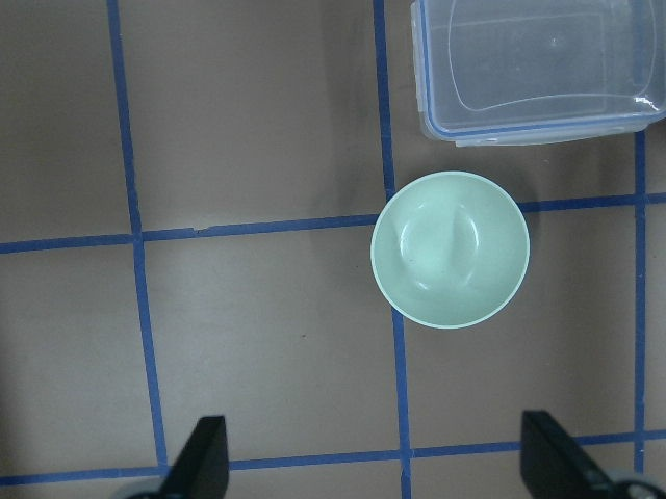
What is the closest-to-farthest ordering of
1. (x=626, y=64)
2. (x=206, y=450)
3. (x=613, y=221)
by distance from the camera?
(x=206, y=450)
(x=626, y=64)
(x=613, y=221)

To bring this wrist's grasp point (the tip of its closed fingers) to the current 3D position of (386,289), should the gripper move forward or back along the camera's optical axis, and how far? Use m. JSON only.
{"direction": "forward", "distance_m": 0.265}

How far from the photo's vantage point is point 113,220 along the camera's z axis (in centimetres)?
46.4

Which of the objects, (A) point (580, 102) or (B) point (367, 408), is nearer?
(A) point (580, 102)

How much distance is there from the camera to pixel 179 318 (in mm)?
475

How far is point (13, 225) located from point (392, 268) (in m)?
0.37

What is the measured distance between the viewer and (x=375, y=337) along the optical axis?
477mm

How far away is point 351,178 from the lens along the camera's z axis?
0.46 meters

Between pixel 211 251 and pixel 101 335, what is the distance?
0.14 metres

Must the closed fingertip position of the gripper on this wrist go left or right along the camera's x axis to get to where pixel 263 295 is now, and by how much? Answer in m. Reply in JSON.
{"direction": "left", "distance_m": 0.081}

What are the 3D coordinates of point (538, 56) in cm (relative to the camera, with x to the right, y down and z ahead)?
(18.3, -17.4, 43.6)

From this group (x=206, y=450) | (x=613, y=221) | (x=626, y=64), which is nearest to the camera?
(x=206, y=450)

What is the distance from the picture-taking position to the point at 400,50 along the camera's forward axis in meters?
0.45

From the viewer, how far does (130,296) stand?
0.47 metres

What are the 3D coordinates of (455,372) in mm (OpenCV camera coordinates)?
(119, 123, 481)

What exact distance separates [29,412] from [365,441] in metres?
0.34

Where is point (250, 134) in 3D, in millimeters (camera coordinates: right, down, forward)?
(-80, -108, 455)

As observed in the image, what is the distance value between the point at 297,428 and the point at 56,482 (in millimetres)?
255

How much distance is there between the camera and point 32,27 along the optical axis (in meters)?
0.45

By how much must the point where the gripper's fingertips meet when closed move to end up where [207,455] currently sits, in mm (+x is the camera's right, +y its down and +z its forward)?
(-44, -5, -37)

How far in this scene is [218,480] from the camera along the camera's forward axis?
0.13m

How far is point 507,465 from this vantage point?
49.2cm

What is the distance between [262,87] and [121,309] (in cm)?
25.4

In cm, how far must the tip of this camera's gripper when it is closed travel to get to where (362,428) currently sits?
35.0

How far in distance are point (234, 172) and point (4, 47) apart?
0.795 ft

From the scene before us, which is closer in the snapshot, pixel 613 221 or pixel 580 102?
pixel 580 102

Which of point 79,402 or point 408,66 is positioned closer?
point 408,66
